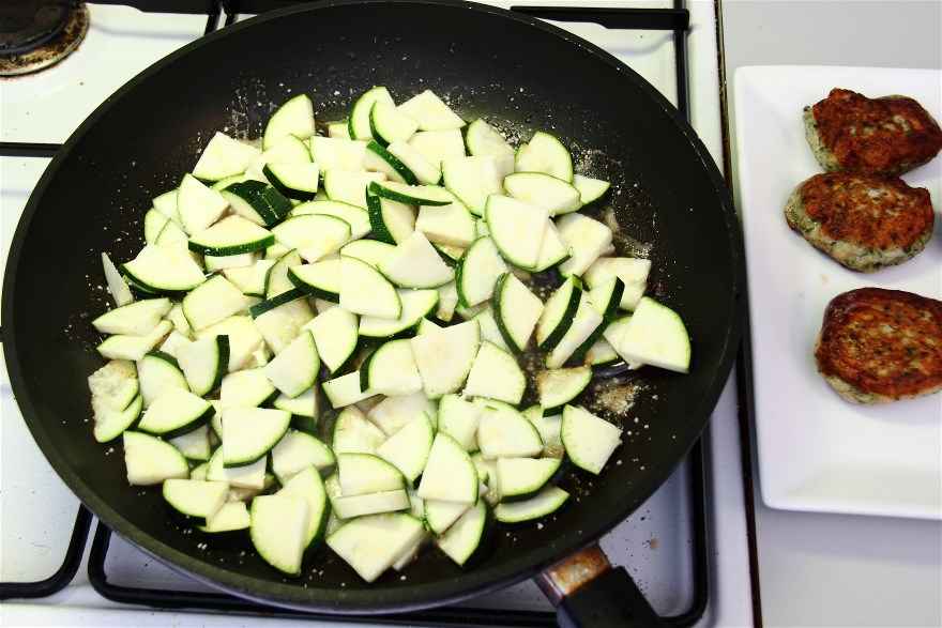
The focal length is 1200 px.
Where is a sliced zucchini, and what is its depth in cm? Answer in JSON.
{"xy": [375, 541], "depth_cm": 45.2}
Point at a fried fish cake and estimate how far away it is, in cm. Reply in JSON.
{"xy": [862, 218], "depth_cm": 52.8}
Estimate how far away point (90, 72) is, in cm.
61.2
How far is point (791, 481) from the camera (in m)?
0.477
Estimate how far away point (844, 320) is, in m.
0.503
